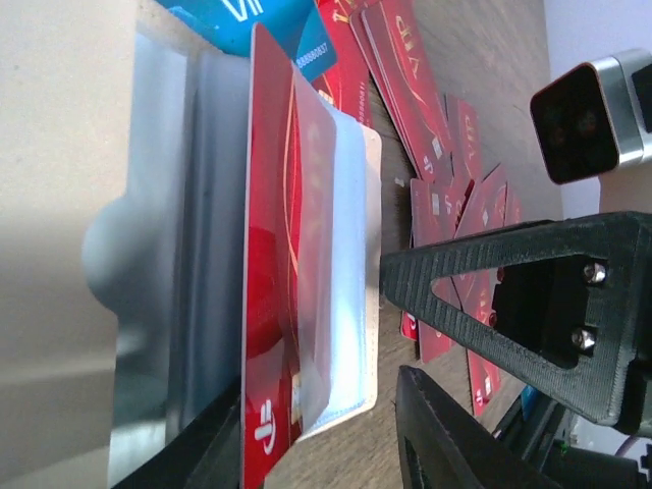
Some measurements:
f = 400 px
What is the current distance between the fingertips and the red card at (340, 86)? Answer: 10.9 centimeters.
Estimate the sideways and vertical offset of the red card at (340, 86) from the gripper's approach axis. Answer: 0.3 centimeters to the right, 6.4 centimeters up.
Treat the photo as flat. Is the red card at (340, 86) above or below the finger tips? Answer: Above.
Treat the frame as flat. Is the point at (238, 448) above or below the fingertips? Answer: Below.
